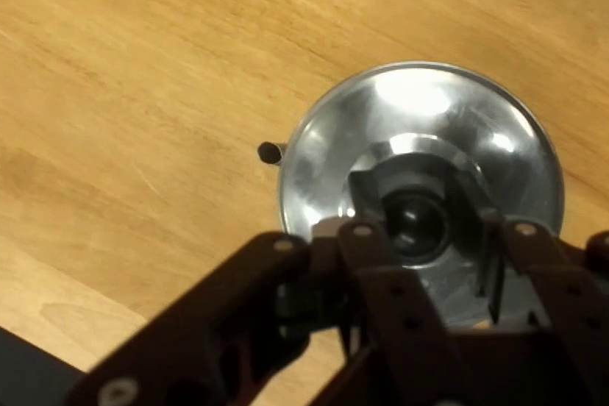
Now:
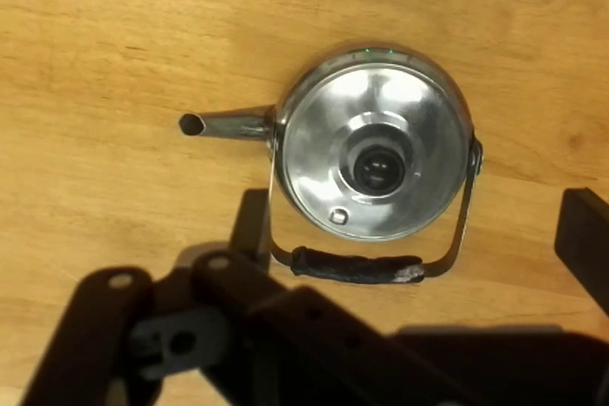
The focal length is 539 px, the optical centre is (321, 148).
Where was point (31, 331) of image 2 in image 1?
[89, 220]
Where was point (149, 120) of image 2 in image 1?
[269, 48]
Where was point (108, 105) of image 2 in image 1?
[234, 22]
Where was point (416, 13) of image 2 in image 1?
[570, 16]
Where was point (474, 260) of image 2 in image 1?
hidden
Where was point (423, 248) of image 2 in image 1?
hidden
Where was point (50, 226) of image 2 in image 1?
[140, 124]
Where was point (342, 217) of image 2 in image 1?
moved
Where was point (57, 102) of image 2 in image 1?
[187, 5]
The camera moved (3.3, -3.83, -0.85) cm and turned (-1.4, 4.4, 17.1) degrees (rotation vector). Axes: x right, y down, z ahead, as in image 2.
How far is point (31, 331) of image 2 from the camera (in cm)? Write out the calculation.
Same point in image 1: (89, 220)
Lens distortion: small
With the camera's turn undone = (89, 220) rotated by (1.4, -4.4, -17.1) degrees = (71, 282)
Shift in y = 282 - 331 = -49 px
Pixels from centre = 282 - 148 = 134 px
Depth = (focal length × move down - pixels from centre × move ahead) / shift = (539 × (-3.83) - 134 × (-0.85)) / (-49) = (-2064.37 - (-113.9)) / (-49) = -1950.47 / (-49) = 39.8 cm
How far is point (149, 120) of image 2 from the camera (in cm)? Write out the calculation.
Same point in image 1: (269, 48)
Lens distortion: small
With the camera's turn undone = (269, 48) rotated by (1.4, -4.4, -17.1) degrees = (197, 59)
Shift in y = 59 - 120 = -61 px
Pixels from centre = 59 - 148 = -89 px
Depth = (focal length × move down - pixels from centre × move ahead) / shift = (539 × (-3.83) - (-89) × (-0.85)) / (-61) = (-2064.37 - 75.65) / (-61) = -2140.02 / (-61) = 35.1 cm
